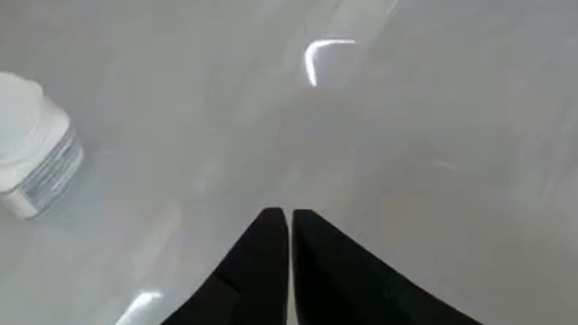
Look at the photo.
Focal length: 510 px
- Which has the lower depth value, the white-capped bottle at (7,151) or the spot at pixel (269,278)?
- The spot at pixel (269,278)
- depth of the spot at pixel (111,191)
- Roughly 28.1cm
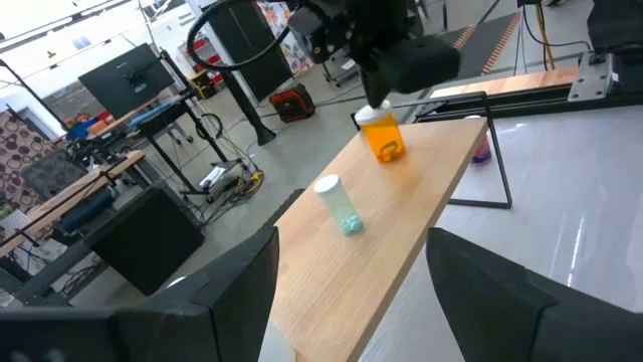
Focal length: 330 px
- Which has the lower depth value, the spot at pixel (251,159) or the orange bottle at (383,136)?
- The orange bottle at (383,136)
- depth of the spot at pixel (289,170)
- Roughly 292.5cm
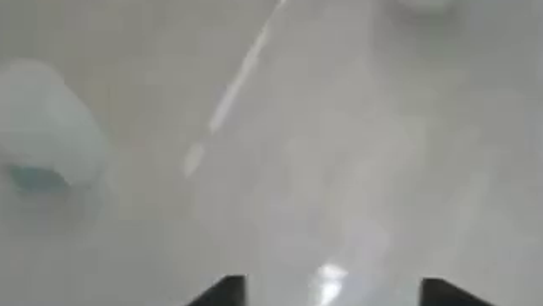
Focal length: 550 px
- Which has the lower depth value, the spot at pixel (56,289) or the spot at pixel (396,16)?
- The spot at pixel (56,289)
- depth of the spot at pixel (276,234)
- Roughly 24.0cm
